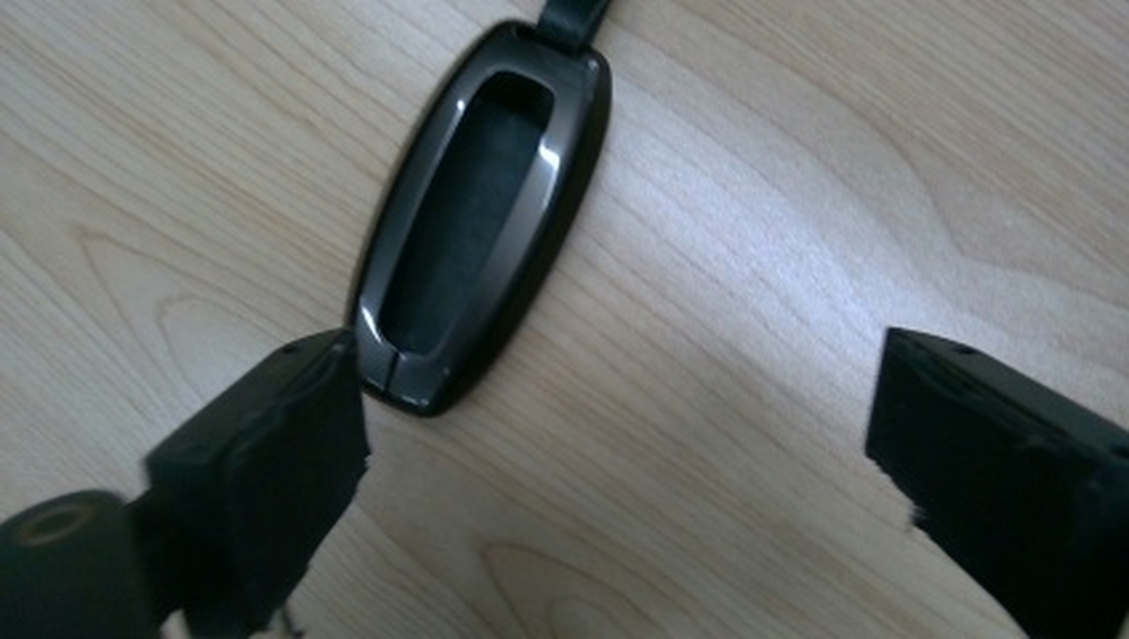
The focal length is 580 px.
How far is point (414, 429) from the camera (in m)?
0.137
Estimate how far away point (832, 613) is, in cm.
12.9
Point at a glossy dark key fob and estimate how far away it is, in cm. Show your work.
Position in the image: (483, 195)
Edge pixels: (383, 398), (560, 43)
Apparent size = √((560 - 383)² + (398 - 43)²) = 397 px
True size ≈ 8.6 cm
Distance = focal length · true size / apparent size = 580 · 8.6 / 397 = 12.6 cm
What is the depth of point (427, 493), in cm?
13.7
